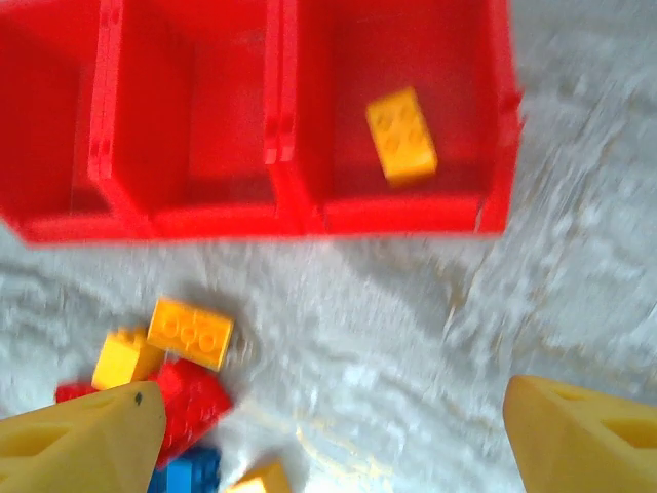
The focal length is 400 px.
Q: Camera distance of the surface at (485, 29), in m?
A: Roughly 0.212 metres from the viewpoint.
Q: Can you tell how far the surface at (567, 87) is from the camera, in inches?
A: Approximately 10.1 inches.
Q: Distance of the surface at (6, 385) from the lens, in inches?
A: Estimated at 14.0 inches.
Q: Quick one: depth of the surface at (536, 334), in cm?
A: Looks like 24.7 centimetres.
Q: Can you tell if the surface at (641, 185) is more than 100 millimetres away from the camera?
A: Yes
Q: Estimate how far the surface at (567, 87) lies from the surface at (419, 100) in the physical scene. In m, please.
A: 0.093 metres or so.
